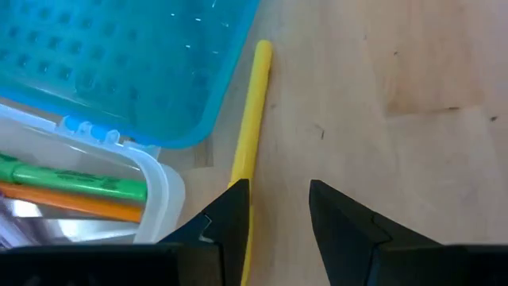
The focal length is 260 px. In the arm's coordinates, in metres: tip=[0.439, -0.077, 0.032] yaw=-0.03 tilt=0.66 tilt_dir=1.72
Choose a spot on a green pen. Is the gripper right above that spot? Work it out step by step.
Green pen: at (20, 173)
Going straight down, the gripper lands at: (281, 193)
Error right in the picture ≈ -0.124 m
Error up in the picture ≈ 0.009 m
Picture right, in the arm's axes = (cos(yaw), sin(yaw)) = (cos(-0.03), sin(-0.03)) = (1.000, -0.030)
Picture up, in the arm's axes = (-sin(yaw), cos(yaw)) = (0.030, 1.000)
Move = error right * picture right + error up * picture up = -0.124 * (1.000, -0.030) + 0.009 * (0.030, 1.000) = (-0.124, 0.013) m
New position = tip + move = (0.439, -0.077) + (-0.124, 0.013) = (0.315, -0.064) m
Length of the move = sqrt((-0.124)^2 + 0.013^2) = 0.125 m
Lined up (within 0.02 m)? 0.125 >= 0.02, so no
